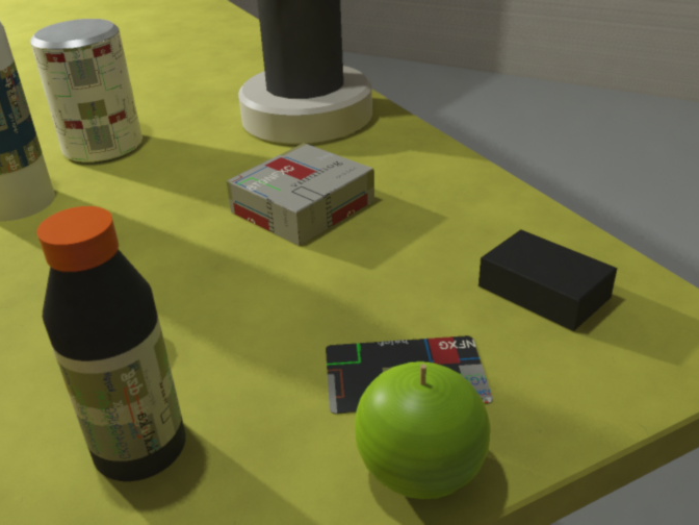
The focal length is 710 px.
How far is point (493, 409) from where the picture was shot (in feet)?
1.224

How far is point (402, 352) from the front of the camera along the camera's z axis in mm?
410

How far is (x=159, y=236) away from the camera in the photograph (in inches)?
20.66

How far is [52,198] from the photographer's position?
1.889 feet

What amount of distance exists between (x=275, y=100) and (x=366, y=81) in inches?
3.60

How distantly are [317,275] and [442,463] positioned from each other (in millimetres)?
203

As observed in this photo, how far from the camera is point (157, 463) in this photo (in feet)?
1.118

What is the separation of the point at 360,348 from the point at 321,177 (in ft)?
0.540

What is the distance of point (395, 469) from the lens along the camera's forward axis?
0.302m

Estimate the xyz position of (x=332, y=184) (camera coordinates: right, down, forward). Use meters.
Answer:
(-0.013, -0.057, 0.521)

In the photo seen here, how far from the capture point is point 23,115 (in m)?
0.529

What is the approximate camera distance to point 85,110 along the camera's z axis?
600mm

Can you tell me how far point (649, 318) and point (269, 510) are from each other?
0.251 meters

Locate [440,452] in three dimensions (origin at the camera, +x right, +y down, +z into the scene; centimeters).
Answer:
(3.7, 7.8, 29.7)

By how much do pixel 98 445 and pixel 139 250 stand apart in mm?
208

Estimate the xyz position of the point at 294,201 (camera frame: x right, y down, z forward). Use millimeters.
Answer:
(-39, -43, 502)

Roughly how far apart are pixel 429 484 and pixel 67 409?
20.3 centimetres

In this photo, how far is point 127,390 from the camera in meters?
0.310
